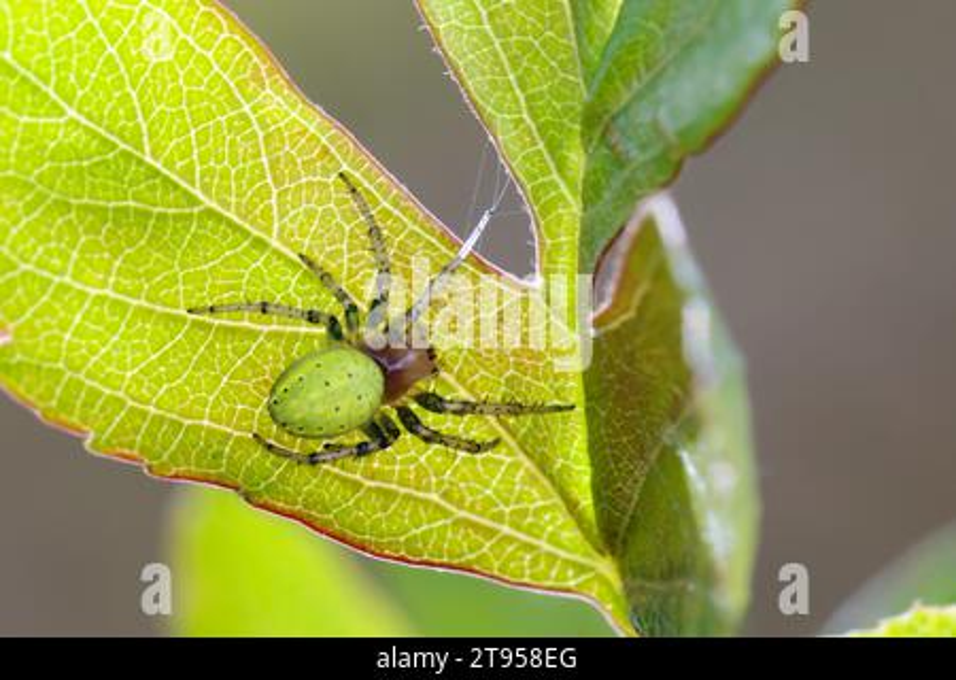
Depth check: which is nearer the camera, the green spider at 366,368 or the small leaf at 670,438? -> It looks like the small leaf is nearer.
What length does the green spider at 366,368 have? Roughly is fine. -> Probably 2 cm.
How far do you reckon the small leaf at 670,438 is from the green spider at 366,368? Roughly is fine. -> About 3 cm.
